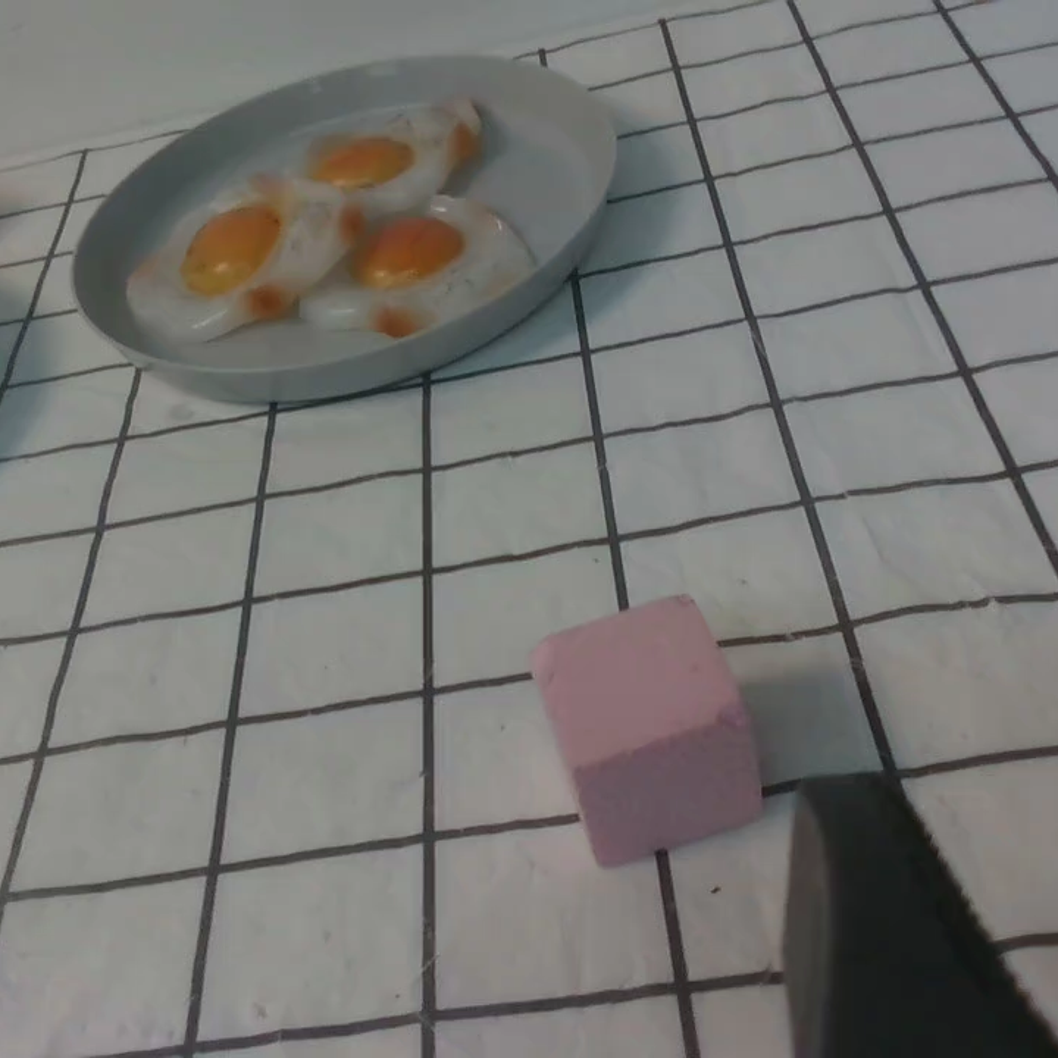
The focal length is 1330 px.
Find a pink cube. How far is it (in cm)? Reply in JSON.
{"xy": [650, 728], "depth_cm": 24.4}
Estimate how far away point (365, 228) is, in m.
0.441
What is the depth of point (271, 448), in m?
0.388
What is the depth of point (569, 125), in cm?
45.7
